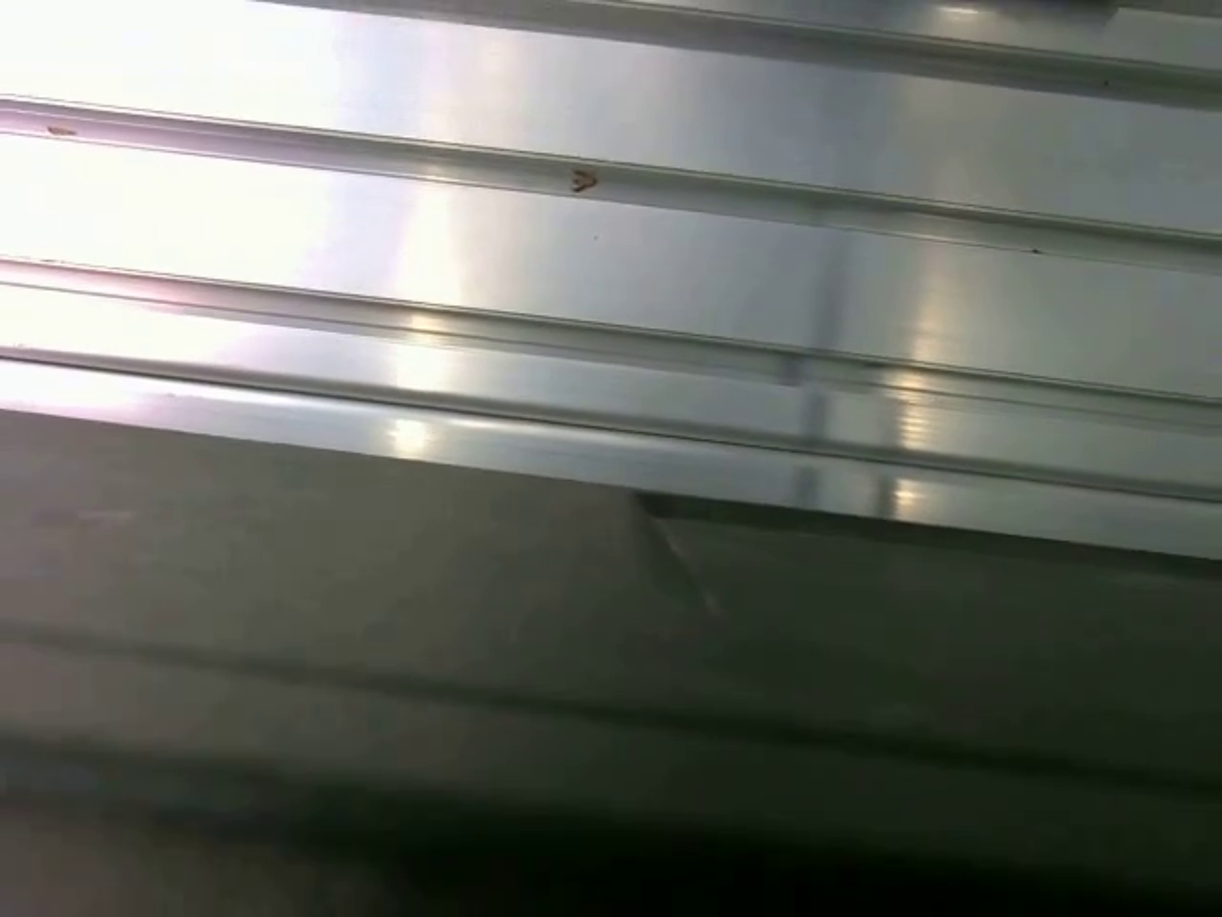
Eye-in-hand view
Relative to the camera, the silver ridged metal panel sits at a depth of 19.6 cm.
